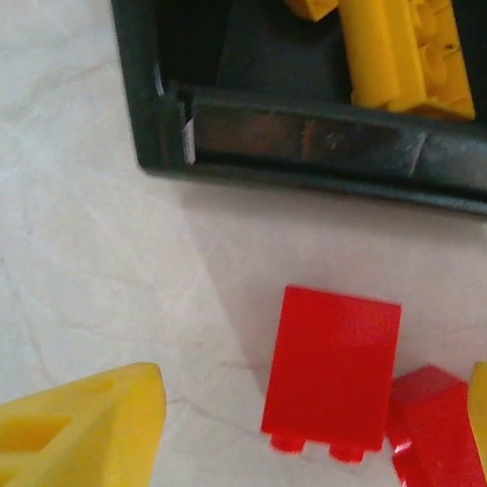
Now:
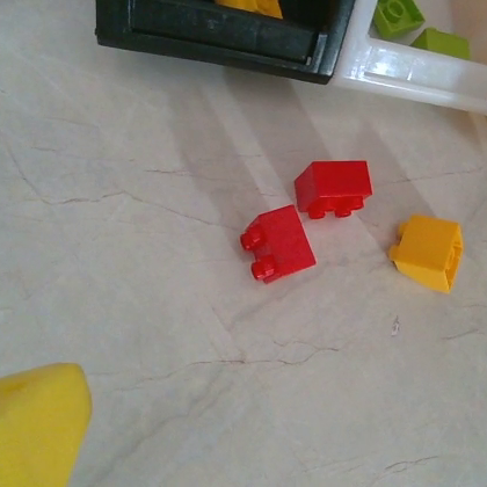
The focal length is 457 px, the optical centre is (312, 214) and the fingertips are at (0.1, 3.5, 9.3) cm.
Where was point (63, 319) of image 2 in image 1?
out of view
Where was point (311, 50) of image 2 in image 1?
out of view
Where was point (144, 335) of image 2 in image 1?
out of view
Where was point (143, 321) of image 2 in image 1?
out of view
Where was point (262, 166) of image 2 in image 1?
[410, 357]
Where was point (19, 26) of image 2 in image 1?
[60, 124]
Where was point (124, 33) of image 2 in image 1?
[180, 164]
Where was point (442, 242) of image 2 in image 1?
out of view
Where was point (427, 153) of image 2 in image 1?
out of view
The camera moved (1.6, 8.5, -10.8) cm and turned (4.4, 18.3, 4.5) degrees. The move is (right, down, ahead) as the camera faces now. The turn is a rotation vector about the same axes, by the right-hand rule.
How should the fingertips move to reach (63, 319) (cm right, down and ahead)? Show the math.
Match in image 1: out of view, so can't triangulate
Estimated depth ≈ 20.4 cm
Right of the camera = (x - centre x) · depth / focal length = (63 - 312) · 20.4 / 457 = -11.1 cm
Down from the camera = (y - centre y) · depth / focal length = (319 - 214) · 20.4 / 457 = 4.7 cm
From the fingertips = (right, down, depth) - fingertips = (-11.1, 4.7, 20.4) - (0.1, 3.5, 9.3) = (-11.2, 1.2, 11.1) cm
Would the fingertips close on that exact spot? no
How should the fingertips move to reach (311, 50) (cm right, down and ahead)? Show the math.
Match in image 1: out of view, so can't triangulate
Estimated depth ≈ 24.1 cm
Right of the camera = (x - centre x) · depth / focal length = (311 - 312) · 24.1 / 457 = -0.1 cm
Down from the camera = (y - centre y) · depth / focal length = (50 - 214) · 24.1 / 457 = -8.6 cm
From the fingertips = (right, down, depth) - fingertips = (-0.1, -8.6, 24.1) - (0.1, 3.5, 9.3) = (-0.2, -12.1, 14.8) cm
Would the fingertips close on that exact spot? no
